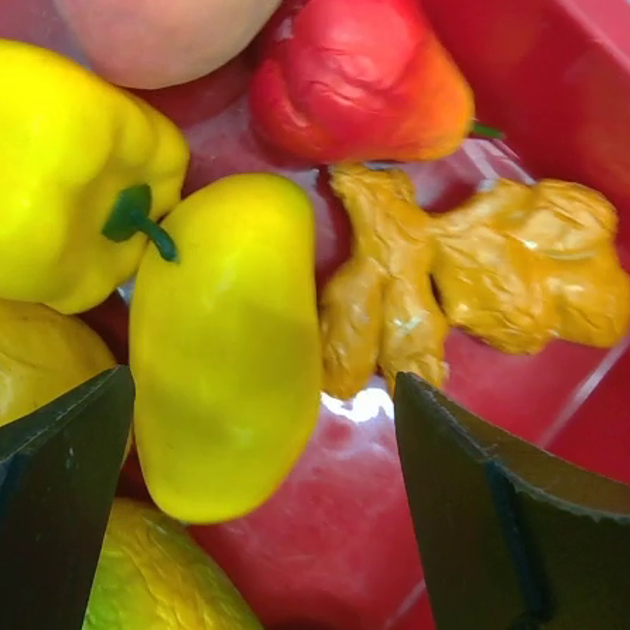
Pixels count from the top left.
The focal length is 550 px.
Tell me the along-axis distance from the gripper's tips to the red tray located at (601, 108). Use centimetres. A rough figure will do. About 7cm along the axis.
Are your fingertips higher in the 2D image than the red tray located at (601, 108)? No.
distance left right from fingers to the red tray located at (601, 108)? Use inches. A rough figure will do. 4in right or so.
